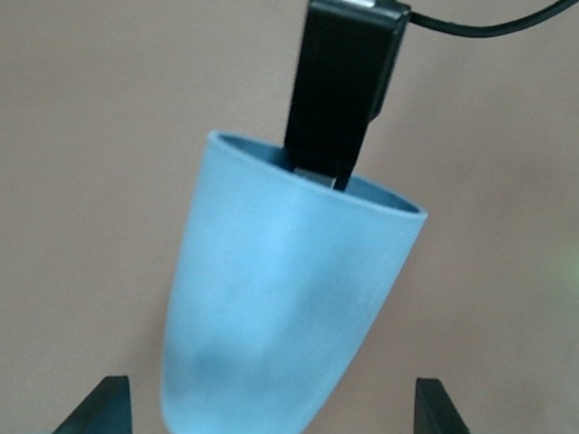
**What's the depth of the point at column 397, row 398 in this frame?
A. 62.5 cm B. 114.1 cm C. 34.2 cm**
A. 62.5 cm

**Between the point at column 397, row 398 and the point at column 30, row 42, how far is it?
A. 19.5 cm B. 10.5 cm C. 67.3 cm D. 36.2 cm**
C. 67.3 cm

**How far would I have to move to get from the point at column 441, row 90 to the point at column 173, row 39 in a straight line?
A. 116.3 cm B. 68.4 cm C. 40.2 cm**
C. 40.2 cm

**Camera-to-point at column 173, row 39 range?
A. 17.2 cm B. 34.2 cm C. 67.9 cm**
C. 67.9 cm

